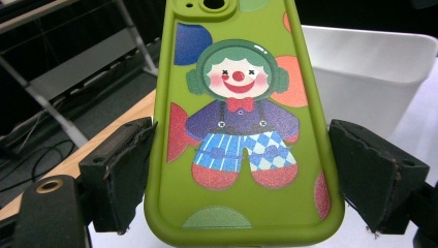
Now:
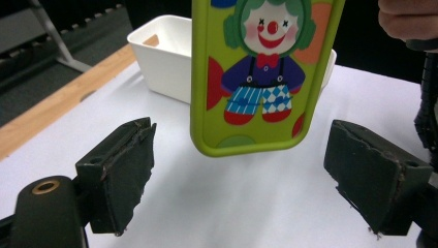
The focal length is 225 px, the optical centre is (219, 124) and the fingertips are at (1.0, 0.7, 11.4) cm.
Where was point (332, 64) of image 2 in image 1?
[431, 56]
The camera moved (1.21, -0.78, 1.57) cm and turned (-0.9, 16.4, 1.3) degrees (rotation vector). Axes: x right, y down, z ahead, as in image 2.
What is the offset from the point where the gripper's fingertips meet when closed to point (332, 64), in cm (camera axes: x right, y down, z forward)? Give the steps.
Match in image 1: (431, 56)
Lens distortion: small
Without the rotation = (431, 56) rotated by (0.9, -16.4, -1.3) degrees = (332, 62)
Parallax in y = 62 - 64 = -2 px, too small to triangulate
Depth ≈ 26.3 cm
Right of the camera = (x - centre x) · depth / focal length = (332 - 219) · 26.3 / 225 = 13.2 cm
Down from the camera = (y - centre y) · depth / focal length = (64 - 124) · 26.3 / 225 = -7.0 cm
Offset = (right, down, depth) - fingertips = (13.2, -7.0, 26.3) - (1.0, 0.7, 11.4) = (12.2, -7.7, 14.9) cm
If I closed now, would that point be between the fingertips? no
